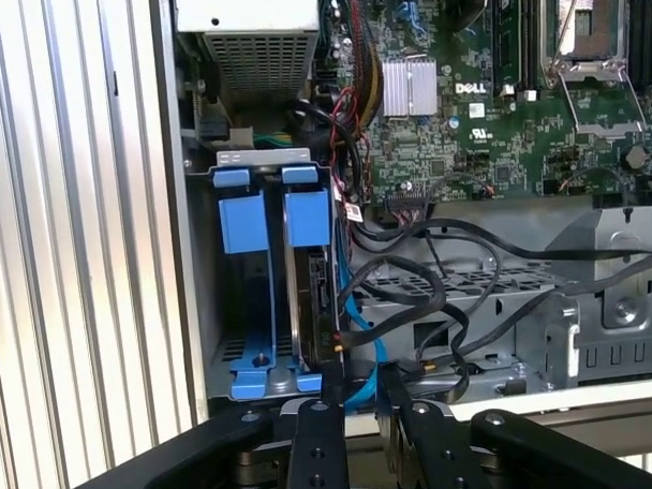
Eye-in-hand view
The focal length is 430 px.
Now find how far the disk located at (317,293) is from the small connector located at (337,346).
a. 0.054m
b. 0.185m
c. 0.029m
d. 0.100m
c. 0.029m
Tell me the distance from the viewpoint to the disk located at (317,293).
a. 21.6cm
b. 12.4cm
a. 21.6cm
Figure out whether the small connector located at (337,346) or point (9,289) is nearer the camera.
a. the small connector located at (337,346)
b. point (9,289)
a. the small connector located at (337,346)
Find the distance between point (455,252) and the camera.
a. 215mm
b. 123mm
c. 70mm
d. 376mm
d. 376mm
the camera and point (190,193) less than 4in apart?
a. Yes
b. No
b. No
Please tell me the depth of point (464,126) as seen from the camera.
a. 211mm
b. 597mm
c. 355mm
c. 355mm
